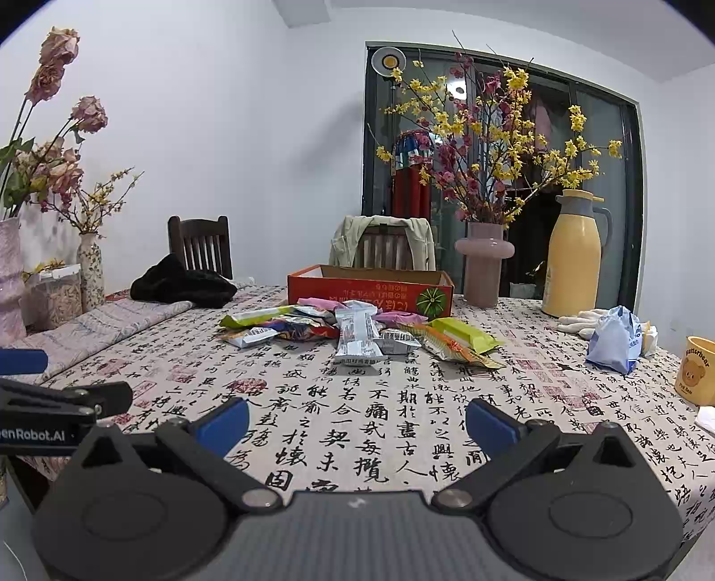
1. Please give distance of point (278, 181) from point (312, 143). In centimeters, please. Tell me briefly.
The 3D distance between point (278, 181) and point (312, 143) comes to 34 centimetres.
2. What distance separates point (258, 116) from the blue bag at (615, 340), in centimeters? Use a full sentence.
The segment joining point (258, 116) and the blue bag at (615, 340) has a length of 195 centimetres.
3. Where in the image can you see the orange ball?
The camera can't see the orange ball from here.
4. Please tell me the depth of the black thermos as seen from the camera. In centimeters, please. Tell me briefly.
This photo doesn't show any black thermos.
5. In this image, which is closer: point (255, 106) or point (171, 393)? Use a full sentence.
For point (255, 106) versus point (171, 393), closer to the camera is point (171, 393).
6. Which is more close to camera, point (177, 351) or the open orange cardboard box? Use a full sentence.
Between point (177, 351) and the open orange cardboard box, the one more in the foreground is point (177, 351).
